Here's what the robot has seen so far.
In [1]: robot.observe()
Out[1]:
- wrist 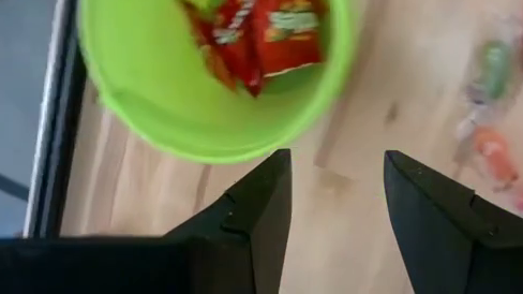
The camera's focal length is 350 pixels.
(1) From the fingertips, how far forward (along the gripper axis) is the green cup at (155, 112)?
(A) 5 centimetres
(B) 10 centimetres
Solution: (B)
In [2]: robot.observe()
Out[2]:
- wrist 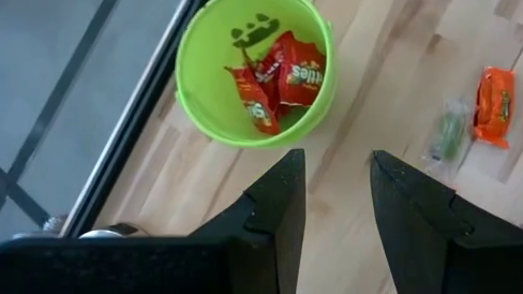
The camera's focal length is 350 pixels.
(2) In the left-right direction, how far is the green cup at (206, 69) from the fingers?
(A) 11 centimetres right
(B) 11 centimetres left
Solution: (B)
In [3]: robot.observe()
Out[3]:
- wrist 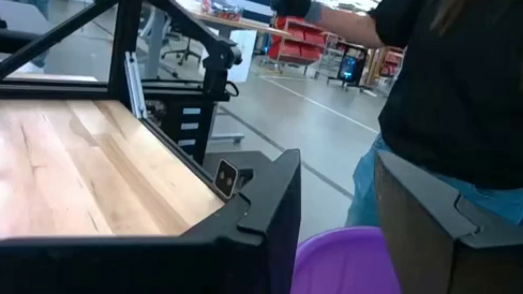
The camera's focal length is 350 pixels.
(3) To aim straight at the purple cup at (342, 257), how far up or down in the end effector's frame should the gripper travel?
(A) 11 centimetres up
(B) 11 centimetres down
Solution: (B)
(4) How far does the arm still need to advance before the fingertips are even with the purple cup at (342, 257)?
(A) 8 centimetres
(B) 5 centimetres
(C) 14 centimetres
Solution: (A)
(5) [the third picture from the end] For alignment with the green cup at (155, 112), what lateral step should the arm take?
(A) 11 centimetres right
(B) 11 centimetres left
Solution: (B)
